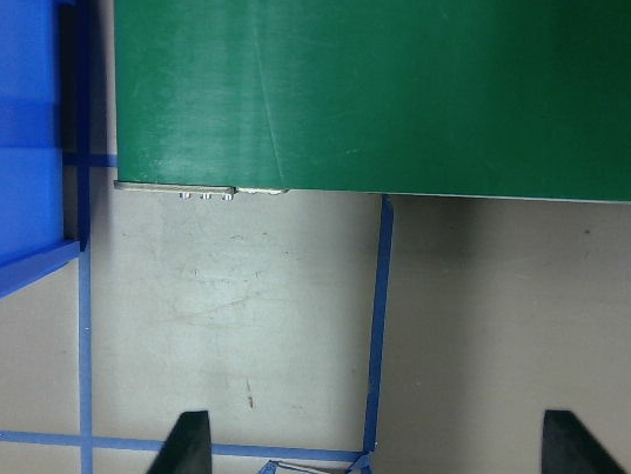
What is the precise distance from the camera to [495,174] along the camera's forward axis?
350 mm

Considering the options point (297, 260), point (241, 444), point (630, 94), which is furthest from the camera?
point (241, 444)

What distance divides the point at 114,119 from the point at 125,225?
82 millimetres

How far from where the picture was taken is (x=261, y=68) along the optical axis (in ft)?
1.137

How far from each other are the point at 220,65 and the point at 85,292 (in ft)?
0.734

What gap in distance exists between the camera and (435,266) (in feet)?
1.425

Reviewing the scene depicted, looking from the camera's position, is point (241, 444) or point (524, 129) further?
point (241, 444)

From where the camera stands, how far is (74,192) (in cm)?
43.4

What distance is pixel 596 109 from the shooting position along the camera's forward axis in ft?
1.122

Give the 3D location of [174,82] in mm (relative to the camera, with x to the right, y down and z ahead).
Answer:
(-90, -98, 350)

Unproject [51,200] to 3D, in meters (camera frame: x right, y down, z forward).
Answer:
(-0.196, -0.027, 0.414)

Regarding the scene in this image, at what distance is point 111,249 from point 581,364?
0.394m

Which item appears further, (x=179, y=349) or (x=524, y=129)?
(x=179, y=349)

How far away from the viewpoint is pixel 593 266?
0.429 meters

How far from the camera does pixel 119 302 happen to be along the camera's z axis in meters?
0.450

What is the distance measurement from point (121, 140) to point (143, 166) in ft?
0.071

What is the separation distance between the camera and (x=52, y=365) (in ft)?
1.517

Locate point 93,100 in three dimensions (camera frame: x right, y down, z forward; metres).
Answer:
(-0.169, -0.104, 0.421)

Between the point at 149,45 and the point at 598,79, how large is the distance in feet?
0.940

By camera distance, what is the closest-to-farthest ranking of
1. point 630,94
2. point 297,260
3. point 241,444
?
point 630,94 < point 297,260 < point 241,444

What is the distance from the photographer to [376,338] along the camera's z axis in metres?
0.447

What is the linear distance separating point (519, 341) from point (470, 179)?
168mm
